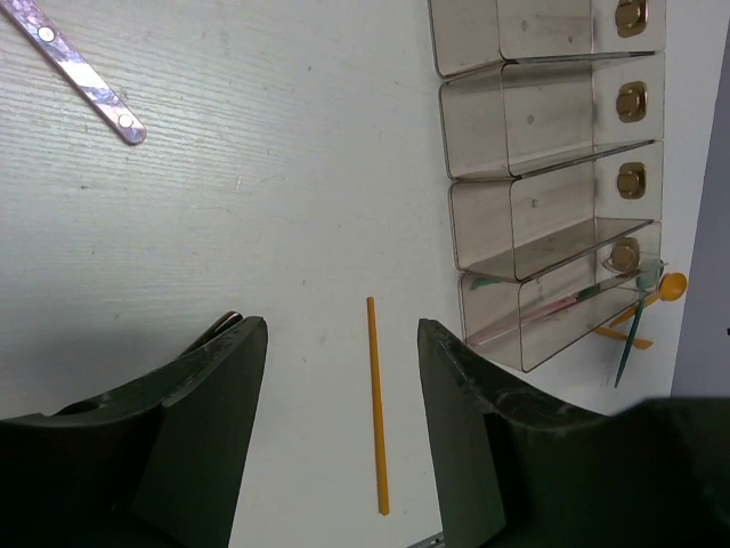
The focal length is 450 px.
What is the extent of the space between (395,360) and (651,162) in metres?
0.325

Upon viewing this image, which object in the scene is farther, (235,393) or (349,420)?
(349,420)

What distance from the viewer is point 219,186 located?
263mm

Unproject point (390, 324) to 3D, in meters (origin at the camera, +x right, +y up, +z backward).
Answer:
(0.027, -0.036, -0.353)

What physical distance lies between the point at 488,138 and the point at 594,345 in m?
0.346

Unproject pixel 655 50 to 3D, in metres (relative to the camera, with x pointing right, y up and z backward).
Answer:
(0.277, 0.210, -0.410)

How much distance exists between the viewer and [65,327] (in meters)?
0.229

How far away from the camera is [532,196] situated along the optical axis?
431 mm

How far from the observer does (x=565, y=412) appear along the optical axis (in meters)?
0.072

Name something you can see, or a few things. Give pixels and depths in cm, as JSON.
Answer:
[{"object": "orange stick", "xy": [375, 417], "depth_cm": 35.6}, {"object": "shiny flat utensil", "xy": [87, 78], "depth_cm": 21.5}]

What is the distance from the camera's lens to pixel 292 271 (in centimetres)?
29.8

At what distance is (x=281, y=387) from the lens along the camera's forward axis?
1.003 ft

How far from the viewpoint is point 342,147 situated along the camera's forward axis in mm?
306

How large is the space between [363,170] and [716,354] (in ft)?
2.382

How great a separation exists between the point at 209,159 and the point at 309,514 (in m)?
0.262

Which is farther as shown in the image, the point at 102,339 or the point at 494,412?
the point at 102,339

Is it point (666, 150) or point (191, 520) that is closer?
point (191, 520)

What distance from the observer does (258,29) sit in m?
0.263
